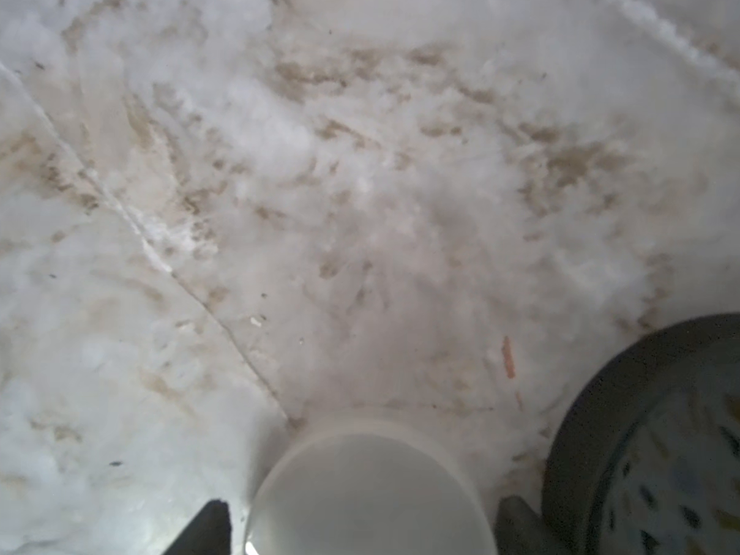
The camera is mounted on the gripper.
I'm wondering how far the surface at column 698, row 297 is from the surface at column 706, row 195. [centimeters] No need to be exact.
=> Just about 2 centimeters.
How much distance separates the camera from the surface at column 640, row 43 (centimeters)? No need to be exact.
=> It's about 9 centimeters away.
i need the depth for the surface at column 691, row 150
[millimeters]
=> It's roughly 93 millimeters from the lens.
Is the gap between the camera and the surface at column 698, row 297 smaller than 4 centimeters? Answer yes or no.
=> No
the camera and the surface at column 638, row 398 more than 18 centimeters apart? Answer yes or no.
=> No
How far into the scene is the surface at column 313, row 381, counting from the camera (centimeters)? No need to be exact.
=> 10 centimeters or so.
